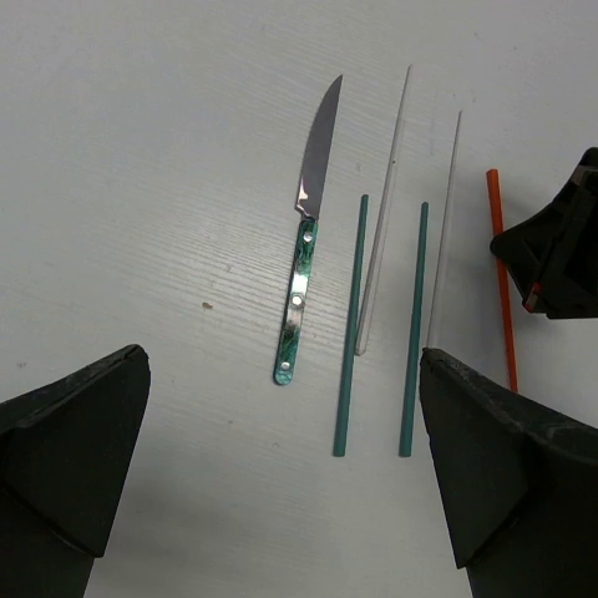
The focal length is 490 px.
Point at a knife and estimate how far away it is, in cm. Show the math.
Location: (318, 143)
Opposite edges: (278, 384), (327, 91)
Size in pixels = √((327 − 278)² + (384 − 91)²) = 297 px
Physical size ≈ 22.0 cm
Depth = focal length × physical size ÷ size in pixels = 490 × 22.0 ÷ 297 = 36.3 cm
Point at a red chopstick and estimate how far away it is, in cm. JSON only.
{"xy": [492, 177], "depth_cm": 38.6}
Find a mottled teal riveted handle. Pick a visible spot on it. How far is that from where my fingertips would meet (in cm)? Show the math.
Where the fingertips would meet: at (281, 358), depth ≈ 14.9 cm
Mottled teal riveted handle: at (307, 231), depth ≈ 34.6 cm
Ahead = object depth − fingertip depth = 34.6 − 14.9 = 19.7 cm
Right of the fingertips ≈ 1.1 cm
Down from the fingertips ≈ -6.8 cm
Distance = √(ahead² + right² + down²) = √(19.7² + 1.1² + (-6.8)²) = 20.9 cm
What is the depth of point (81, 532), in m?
0.105
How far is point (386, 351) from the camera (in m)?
0.353
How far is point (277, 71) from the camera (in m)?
0.361
